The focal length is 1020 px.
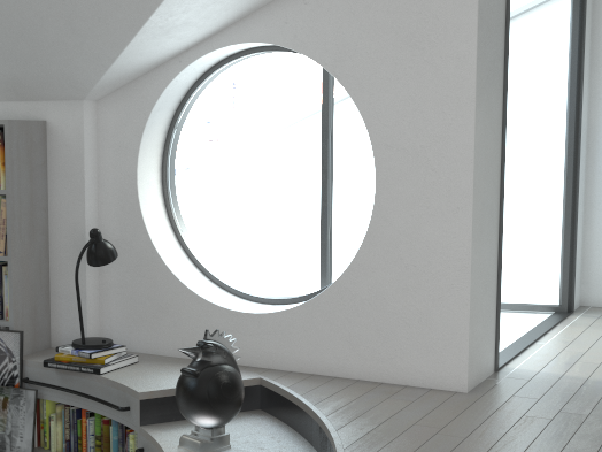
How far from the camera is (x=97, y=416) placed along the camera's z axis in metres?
5.45

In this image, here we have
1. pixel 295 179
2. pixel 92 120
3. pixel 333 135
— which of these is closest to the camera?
pixel 92 120

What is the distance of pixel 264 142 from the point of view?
26.0 m

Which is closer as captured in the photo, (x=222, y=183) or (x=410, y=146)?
(x=410, y=146)

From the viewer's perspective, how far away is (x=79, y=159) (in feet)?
19.3

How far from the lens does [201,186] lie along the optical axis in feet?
85.9

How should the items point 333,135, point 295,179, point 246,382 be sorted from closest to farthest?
point 246,382, point 295,179, point 333,135

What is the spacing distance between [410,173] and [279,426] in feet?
4.69

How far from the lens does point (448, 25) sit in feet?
16.5

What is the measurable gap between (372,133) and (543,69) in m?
24.8

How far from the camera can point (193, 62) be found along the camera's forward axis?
566cm

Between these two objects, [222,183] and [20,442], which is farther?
[222,183]

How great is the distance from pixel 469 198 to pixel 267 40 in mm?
1371

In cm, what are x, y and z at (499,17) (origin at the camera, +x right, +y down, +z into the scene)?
(101, -106, 531)

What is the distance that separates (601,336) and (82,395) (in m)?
3.35

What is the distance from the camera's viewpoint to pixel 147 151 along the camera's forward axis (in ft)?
19.4

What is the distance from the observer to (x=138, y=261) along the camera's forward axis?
5904mm

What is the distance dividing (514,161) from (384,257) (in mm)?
24566

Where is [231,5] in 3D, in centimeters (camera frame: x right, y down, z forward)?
(-36, -112, 521)

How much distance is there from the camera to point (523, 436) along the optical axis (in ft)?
14.4

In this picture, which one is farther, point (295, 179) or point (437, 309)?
point (295, 179)

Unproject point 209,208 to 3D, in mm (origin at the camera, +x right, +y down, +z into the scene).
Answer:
(-2356, -442, 26156)

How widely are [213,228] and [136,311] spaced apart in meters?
20.2
